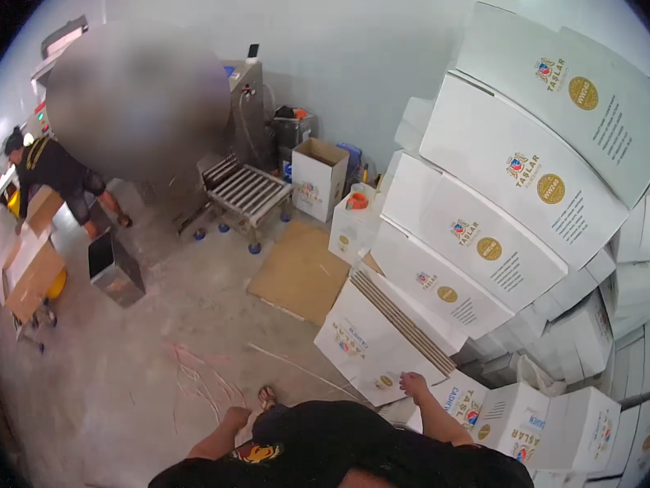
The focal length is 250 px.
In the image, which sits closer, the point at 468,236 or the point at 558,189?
the point at 558,189

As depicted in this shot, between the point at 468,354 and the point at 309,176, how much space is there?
160.0 cm

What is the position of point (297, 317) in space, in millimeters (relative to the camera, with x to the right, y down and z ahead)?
(-179, 472, 1554)

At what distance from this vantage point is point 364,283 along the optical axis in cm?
103.0

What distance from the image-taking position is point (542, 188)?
16.57 inches

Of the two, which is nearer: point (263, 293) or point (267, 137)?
point (263, 293)

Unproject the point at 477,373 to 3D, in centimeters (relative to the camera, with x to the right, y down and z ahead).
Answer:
(95.4, 80.9, 119.6)

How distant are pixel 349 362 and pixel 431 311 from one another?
0.587 metres

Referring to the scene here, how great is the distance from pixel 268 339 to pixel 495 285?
4.333ft

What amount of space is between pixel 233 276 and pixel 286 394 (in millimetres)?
900

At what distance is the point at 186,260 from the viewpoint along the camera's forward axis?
173.3cm

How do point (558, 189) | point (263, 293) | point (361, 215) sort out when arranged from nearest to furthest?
point (558, 189), point (361, 215), point (263, 293)

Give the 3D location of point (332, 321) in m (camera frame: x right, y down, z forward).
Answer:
(0.039, 0.403, 1.251)

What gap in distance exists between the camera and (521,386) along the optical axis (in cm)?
70.3

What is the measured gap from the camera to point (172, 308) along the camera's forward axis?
1583 mm

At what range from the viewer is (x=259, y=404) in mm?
1164

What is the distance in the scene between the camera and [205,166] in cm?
169.5

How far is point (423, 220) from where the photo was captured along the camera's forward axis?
0.719 m

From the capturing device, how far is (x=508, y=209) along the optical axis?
0.507m

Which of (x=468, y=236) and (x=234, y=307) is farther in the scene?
(x=234, y=307)

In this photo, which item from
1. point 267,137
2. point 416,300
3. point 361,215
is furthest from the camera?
point 267,137

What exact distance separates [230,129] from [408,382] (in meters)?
1.888

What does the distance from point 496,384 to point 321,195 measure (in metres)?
1.768
